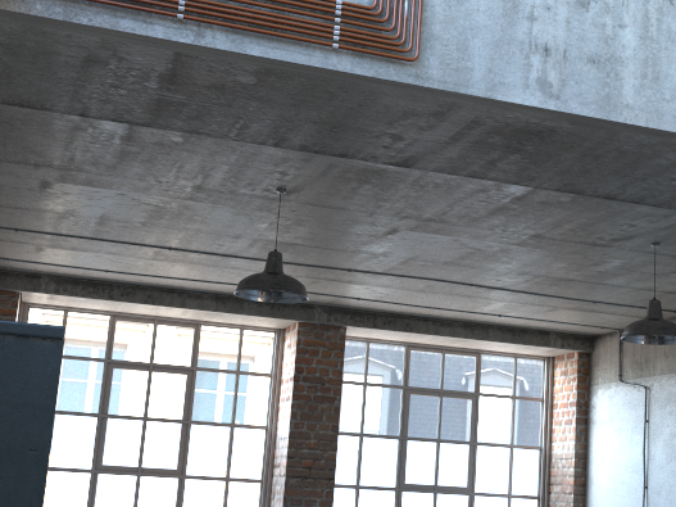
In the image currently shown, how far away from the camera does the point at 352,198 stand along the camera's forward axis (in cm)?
801

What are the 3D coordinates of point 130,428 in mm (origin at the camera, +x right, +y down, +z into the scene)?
(-2271, 1920, 12807)

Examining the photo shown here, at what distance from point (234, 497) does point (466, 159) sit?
8.49 meters

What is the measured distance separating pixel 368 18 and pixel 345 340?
31.1 feet

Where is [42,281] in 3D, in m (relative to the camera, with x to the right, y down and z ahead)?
(-3.00, 0.29, 12.00)

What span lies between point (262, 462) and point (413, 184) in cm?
703

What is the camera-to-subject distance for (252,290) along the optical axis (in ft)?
26.1

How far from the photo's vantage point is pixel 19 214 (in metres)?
9.35

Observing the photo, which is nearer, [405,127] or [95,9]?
[95,9]

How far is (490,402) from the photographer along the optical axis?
45.7 ft

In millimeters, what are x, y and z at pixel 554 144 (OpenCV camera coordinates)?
(952, -480, 4937)

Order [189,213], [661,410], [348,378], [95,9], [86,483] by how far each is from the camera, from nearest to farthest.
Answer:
[95,9]
[189,213]
[661,410]
[86,483]
[348,378]

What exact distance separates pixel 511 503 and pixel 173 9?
10711 millimetres

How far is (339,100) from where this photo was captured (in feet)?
15.2

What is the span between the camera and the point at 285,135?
203 inches

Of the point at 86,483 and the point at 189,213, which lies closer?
the point at 189,213

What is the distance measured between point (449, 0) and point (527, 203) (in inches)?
136

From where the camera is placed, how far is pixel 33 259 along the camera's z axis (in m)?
11.2

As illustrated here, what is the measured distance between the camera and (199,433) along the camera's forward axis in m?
13.0

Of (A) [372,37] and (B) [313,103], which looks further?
(B) [313,103]

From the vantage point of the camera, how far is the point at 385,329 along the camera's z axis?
1285 cm

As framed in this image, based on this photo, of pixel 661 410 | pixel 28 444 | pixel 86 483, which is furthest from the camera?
pixel 86 483

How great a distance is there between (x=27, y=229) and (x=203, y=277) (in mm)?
2142
